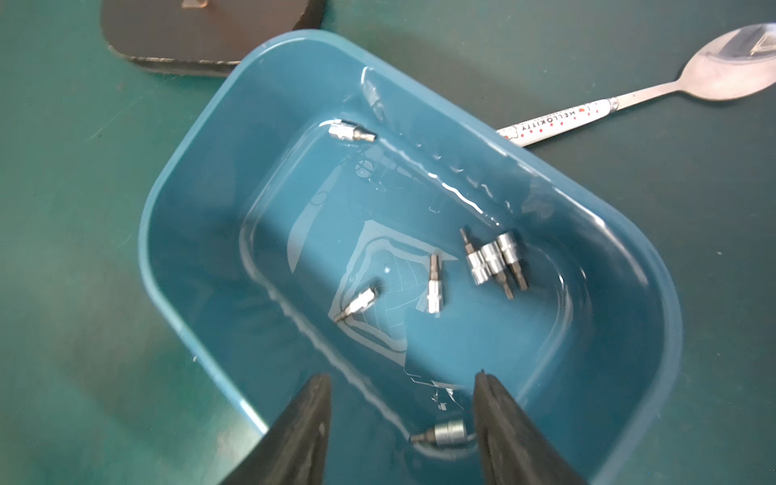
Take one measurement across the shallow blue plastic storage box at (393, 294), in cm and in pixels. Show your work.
Actual span ≈ 24.9 cm
Edges: (176, 150), (630, 451)
Apparent span = √((630 − 176)² + (451 − 150)²) = 545 px
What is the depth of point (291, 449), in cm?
6.5
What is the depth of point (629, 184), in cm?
17.2
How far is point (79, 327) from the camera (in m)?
0.24
